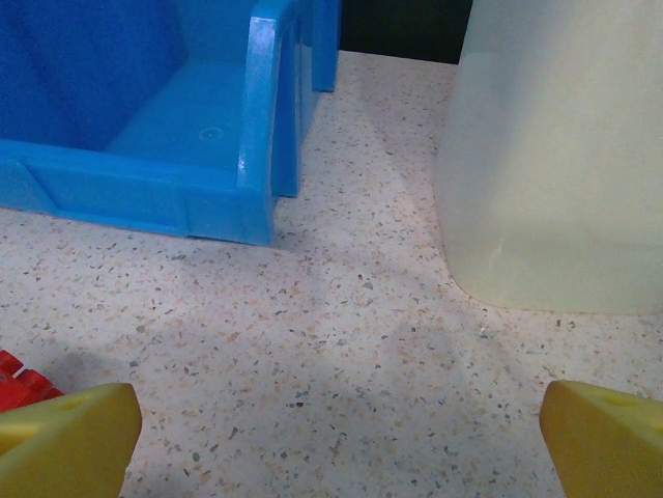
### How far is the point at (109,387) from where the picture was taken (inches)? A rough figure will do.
about 3in

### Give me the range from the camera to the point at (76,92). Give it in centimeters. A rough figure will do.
about 24cm

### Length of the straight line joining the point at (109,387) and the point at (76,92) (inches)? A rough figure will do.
about 9in

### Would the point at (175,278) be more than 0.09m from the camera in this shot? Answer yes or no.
yes

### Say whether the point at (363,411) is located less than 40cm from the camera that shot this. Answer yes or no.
yes

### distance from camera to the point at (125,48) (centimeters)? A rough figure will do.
about 28cm

